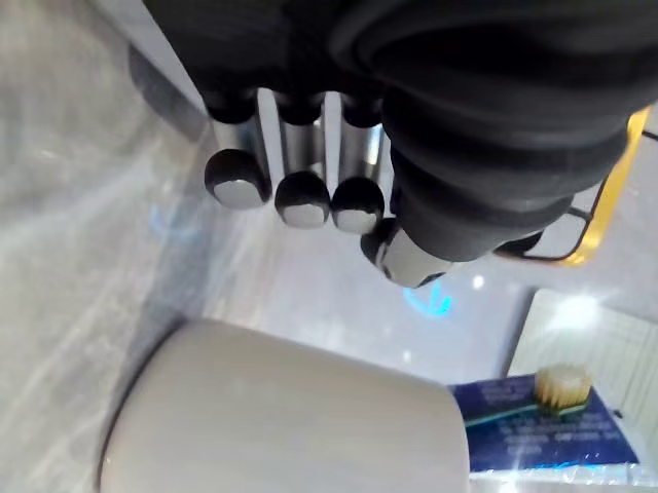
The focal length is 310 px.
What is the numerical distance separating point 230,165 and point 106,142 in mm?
38

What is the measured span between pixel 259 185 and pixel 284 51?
1.80 inches

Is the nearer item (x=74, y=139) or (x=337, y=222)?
(x=74, y=139)

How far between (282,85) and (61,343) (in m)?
0.088

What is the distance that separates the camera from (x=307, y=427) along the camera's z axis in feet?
0.324

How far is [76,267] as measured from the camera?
0.235ft

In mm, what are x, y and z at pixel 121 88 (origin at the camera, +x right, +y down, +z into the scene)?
(-52, -40, 73)

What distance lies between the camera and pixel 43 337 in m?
0.067

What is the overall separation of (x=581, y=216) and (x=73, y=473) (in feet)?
1.014

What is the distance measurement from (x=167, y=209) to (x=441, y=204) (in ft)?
0.287

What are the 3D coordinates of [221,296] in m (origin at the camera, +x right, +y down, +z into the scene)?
(-0.066, 0.022, 0.172)

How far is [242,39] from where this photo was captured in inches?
2.85

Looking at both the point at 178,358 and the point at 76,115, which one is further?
the point at 178,358

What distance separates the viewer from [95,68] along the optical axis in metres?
0.064

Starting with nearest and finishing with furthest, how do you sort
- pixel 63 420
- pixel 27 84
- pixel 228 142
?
pixel 27 84 < pixel 63 420 < pixel 228 142

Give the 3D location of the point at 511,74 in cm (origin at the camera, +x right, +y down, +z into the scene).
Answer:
(2.4, -2.5, 4.3)

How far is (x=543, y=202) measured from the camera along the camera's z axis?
0.200 feet

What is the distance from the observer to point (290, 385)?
0.352 feet

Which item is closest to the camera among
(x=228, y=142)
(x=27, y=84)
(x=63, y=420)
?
(x=27, y=84)

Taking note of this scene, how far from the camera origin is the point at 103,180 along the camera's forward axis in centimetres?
7.4

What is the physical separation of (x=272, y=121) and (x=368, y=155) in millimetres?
242

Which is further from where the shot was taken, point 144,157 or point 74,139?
point 144,157

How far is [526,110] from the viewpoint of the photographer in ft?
0.148
